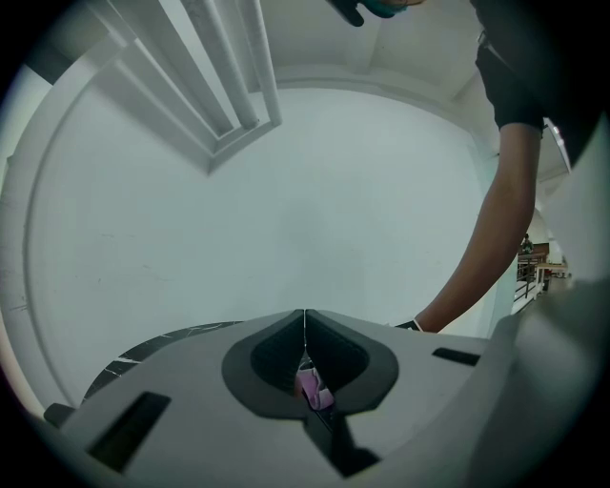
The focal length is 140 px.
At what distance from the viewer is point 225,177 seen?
0.817 meters

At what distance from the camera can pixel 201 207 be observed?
80.4 centimetres

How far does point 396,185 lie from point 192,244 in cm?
132.4

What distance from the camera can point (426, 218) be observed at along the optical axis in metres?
0.773

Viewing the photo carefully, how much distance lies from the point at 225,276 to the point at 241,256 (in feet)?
0.559

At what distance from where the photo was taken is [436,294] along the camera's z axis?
0.751m

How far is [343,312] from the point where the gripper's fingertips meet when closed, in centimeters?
78.9

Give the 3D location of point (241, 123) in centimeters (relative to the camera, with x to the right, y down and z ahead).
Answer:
(-43.2, -80.9, 76.3)

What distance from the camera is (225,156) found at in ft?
2.690

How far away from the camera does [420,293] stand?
0.765 metres

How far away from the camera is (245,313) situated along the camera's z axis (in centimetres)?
79.8

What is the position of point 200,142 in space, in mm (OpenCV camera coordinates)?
(-638, -611, 656)

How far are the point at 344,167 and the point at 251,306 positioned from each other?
1.016 m

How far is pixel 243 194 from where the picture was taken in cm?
81.3

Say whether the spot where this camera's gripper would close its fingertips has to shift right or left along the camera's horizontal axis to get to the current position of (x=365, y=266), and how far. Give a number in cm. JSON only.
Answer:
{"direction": "right", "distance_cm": 33.8}

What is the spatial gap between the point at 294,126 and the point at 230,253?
926 millimetres

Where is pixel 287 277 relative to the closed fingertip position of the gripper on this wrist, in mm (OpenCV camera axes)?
(-110, 148, 689)

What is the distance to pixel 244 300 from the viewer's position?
80.0 centimetres

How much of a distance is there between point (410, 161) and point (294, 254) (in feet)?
3.271

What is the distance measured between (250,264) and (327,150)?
842 millimetres

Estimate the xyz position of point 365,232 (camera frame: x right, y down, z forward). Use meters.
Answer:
(0.345, -0.060, 0.791)

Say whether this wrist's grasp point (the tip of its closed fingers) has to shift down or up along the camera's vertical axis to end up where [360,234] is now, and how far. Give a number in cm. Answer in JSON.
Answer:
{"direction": "up", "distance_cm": 9.7}
